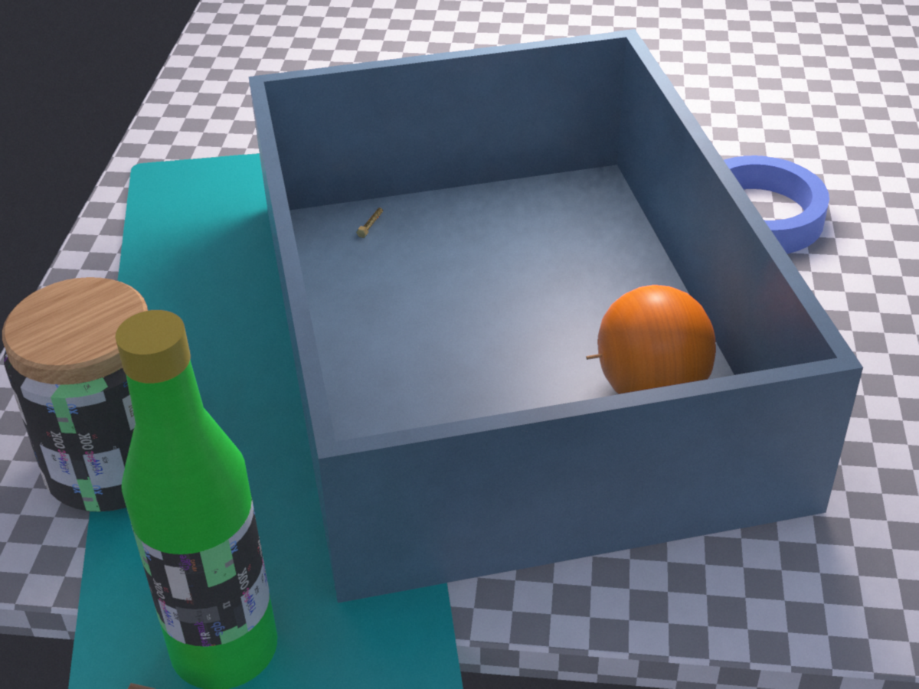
Q1. Compute the depth of the bolt seen at column 365, row 228 in camera coordinates.
A1. about 39.0 in

Q2. Give me the depth of the jar seen at column 74, row 386.
A2. about 28.4 in

Q3. From the camera, how far is the bottle seen at column 192, row 514?
A3. about 23.7 in

Q4. Now determine: the spot at pixel column 720, row 114 or the spot at pixel column 28, row 397, which is farther from the camera?
A4. the spot at pixel column 720, row 114

Q5. Find the depth of the spot at pixel column 449, row 455.
A5. about 26.6 in

Q6. What's the distance from my viewpoint to the spot at pixel column 213, row 468?
A6. about 23.7 in

Q7. By how much does the camera's distance to the spot at pixel column 482, row 282 exceed its distance to the spot at pixel column 243, row 595?
A7. about 11.6 in

Q8. Depth of the spot at pixel column 619, row 228 from the viewer?
A8. about 39.2 in

